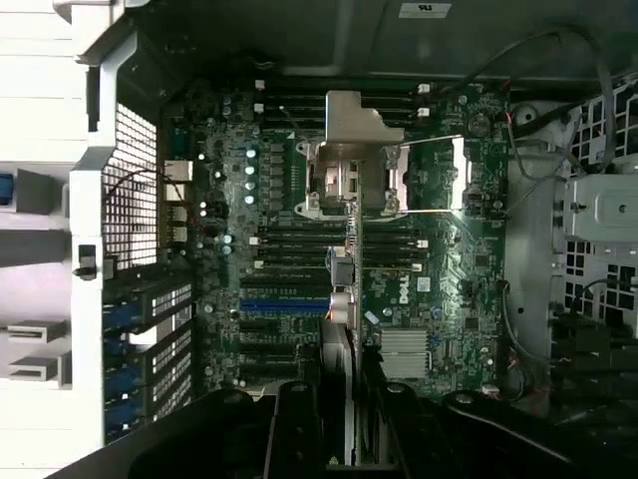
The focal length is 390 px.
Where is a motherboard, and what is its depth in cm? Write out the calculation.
Pixel: (244, 227)
Edges: (168, 236), (503, 240)
Apparent size = √((503 − 168)² + (240 − 236)²) = 335 px
Physical size ≈ 30.1 cm
Distance = focal length × physical size ÷ apparent size = 390 × 30.1 ÷ 335 = 35.0 cm
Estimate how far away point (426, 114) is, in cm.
33.6
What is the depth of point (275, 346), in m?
0.362
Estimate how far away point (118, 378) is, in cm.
23.9
